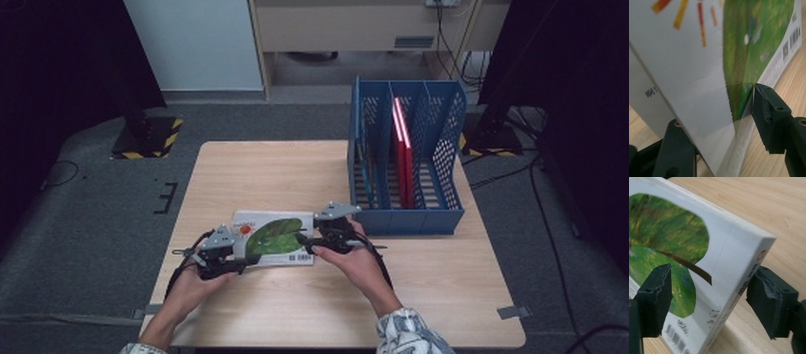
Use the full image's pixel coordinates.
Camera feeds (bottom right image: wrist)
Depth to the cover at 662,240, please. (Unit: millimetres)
101 millimetres.
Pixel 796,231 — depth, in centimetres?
25.5 centimetres.
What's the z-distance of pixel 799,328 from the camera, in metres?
0.069 metres.
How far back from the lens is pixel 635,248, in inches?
5.5 inches.
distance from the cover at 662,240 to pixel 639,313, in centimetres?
5.4 centimetres.
